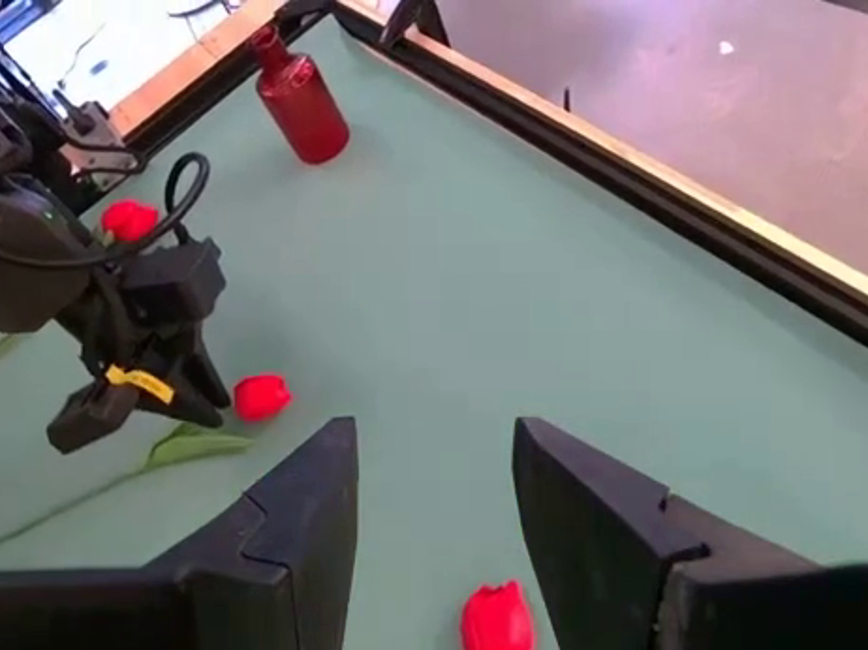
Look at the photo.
> What three-part shift, in the hand's frame, reaches the red tulip at column 498, row 620? Report lengths in centimeters. Tell me briefly.
You'd move 4.9 centimeters to the right, 21.3 centimeters down and 16.9 centimeters forward.
